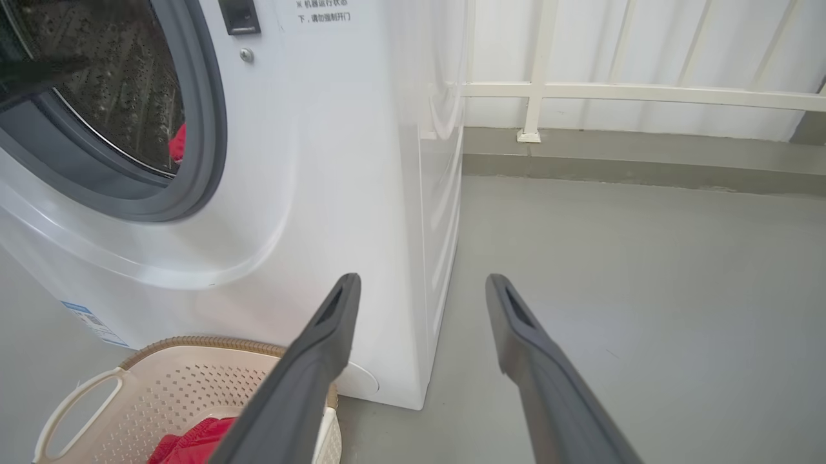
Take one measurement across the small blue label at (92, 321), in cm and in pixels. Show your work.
Actual span ~ 10.7 cm
Edges: (71, 302), (118, 345)
Span in pixels = sqrt((118 - 71)**2 + (345 - 302)**2) = 64 px
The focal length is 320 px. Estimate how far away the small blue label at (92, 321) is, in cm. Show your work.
Distance = focal length * actual span / span in pixels = 320 * 10.7 / 64 = 53.5 cm
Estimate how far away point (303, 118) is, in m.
0.205
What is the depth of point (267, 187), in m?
0.268
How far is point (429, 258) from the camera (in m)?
0.354
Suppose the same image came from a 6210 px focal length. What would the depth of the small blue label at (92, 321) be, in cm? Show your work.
Distance = focal length * actual span / span in pixels = 6210 * 10.7 / 64 = 1038.2 cm
